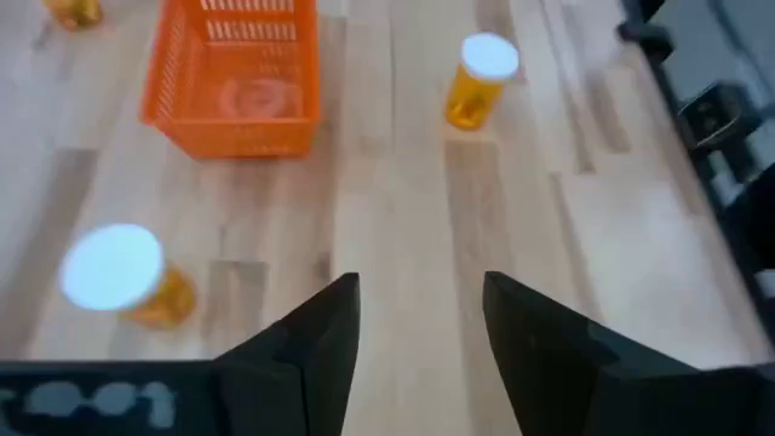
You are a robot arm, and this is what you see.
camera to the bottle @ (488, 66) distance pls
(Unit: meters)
It's about 0.287 m away.
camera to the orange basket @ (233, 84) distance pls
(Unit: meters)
It's about 0.332 m away.
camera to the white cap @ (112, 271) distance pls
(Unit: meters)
It's about 0.189 m away.
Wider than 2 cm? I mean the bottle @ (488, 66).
yes
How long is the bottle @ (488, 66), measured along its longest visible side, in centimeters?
About 7.4 cm.
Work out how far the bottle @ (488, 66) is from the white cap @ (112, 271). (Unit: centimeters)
Close to 26.8 cm.
